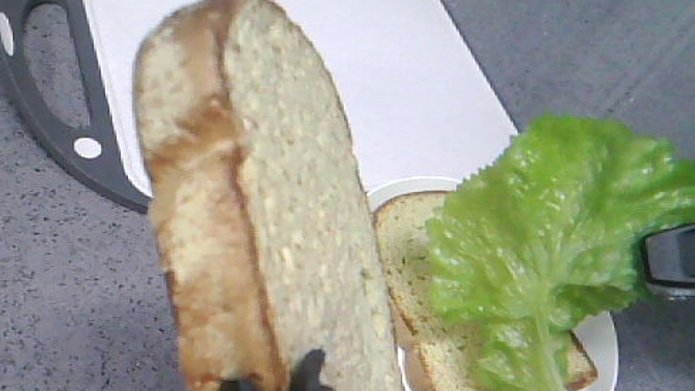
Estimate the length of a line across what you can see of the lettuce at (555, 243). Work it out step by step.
Actual size ≈ 15.8 cm
Opposite edges: (484, 385), (616, 122)
Size in pixels = √((616 - 484)² + (385 - 122)²) = 294 px
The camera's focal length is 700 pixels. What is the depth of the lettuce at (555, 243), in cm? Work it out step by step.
Depth = focal length · actual size / size in pixels = 700 · 15.8 / 294 = 37.6 cm
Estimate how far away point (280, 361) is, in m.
0.120
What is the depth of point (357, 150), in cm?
47.2
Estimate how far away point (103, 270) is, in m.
0.373
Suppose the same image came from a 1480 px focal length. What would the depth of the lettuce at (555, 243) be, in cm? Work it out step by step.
Depth = focal length · actual size / size in pixels = 1480 · 15.8 / 294 = 79.5 cm
